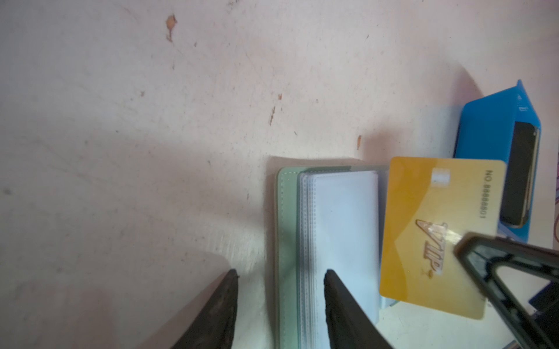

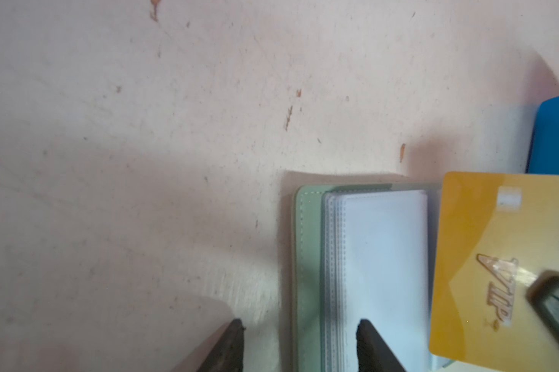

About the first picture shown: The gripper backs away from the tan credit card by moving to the left.
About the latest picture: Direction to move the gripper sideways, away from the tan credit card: left.
